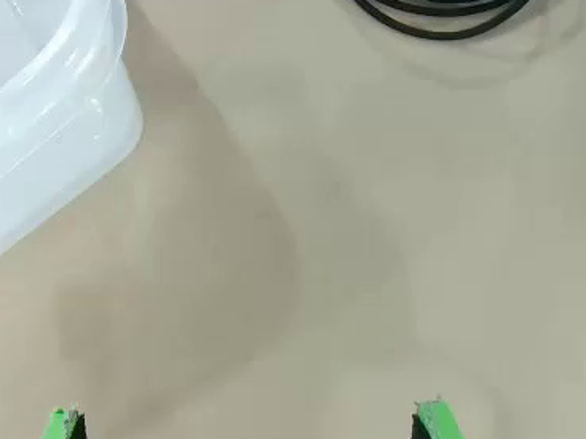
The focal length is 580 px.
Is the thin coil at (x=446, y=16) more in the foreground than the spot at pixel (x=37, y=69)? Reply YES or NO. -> NO
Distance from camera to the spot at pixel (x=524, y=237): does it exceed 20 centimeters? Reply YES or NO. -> YES
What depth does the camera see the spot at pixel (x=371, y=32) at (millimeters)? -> That's 276 millimeters.
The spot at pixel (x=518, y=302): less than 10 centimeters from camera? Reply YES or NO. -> NO
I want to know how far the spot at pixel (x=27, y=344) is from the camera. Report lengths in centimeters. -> 25.2 centimeters from the camera.
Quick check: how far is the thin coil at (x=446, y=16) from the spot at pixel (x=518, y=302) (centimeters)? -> roughly 14.2 centimeters
